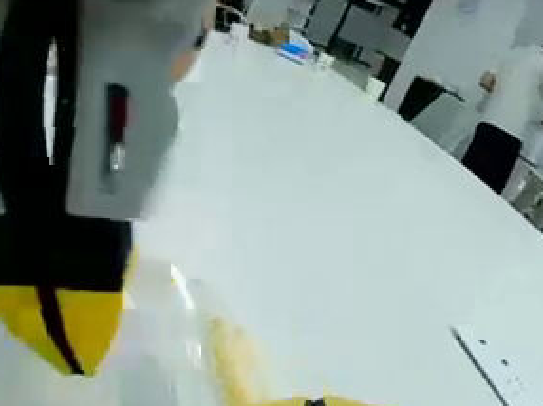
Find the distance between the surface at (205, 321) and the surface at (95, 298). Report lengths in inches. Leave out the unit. 8.2
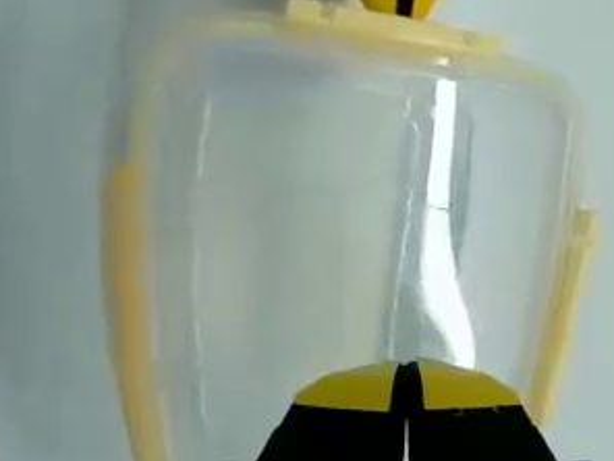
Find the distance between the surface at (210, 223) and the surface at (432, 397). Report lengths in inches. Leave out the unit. 5.0
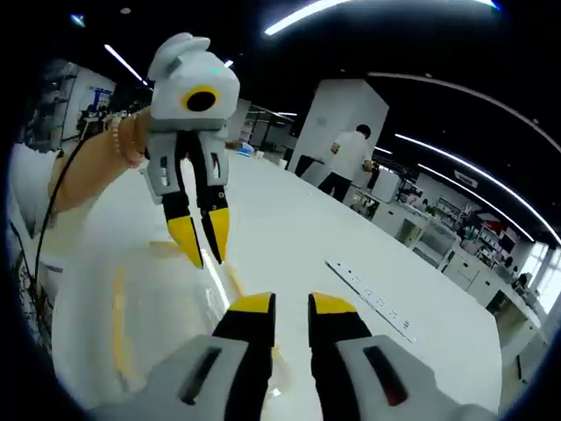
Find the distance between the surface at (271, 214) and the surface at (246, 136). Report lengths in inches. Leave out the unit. 174.9
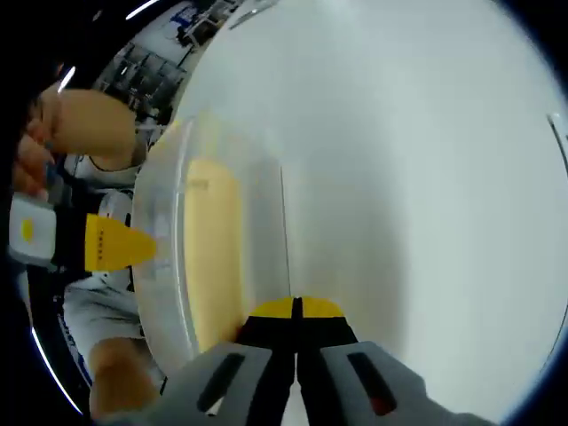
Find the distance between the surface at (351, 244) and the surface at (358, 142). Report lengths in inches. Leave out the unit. 3.3
